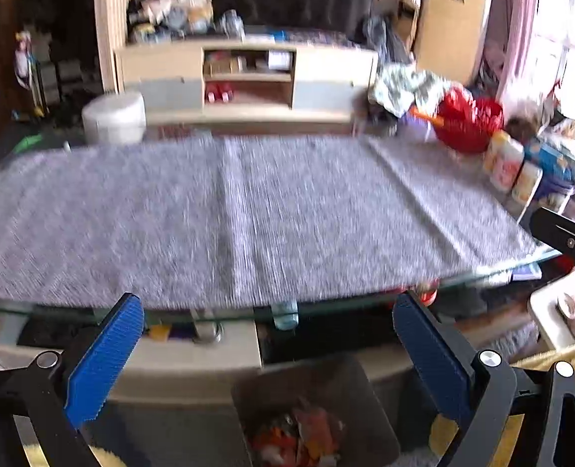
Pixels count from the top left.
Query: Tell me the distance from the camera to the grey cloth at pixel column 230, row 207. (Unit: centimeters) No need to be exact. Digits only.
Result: 42
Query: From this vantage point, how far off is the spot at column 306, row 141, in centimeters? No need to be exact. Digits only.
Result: 61
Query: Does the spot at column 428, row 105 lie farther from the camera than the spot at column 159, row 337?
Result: Yes.
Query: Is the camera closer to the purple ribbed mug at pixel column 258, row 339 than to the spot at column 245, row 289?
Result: Not in the image.
